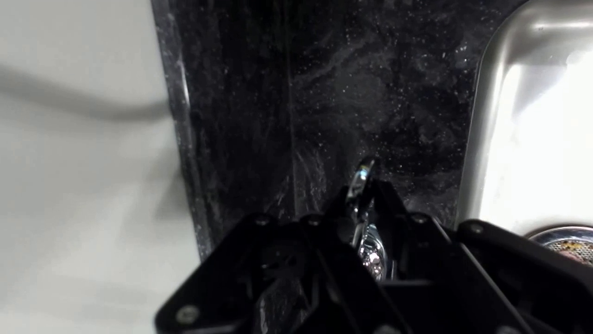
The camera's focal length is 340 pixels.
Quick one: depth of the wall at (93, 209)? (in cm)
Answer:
12.7 cm
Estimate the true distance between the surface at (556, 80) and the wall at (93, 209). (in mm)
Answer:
347 mm
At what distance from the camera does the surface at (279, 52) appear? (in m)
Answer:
0.224 m
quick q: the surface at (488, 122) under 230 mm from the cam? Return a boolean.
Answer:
false
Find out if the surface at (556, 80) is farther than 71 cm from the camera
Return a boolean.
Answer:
false
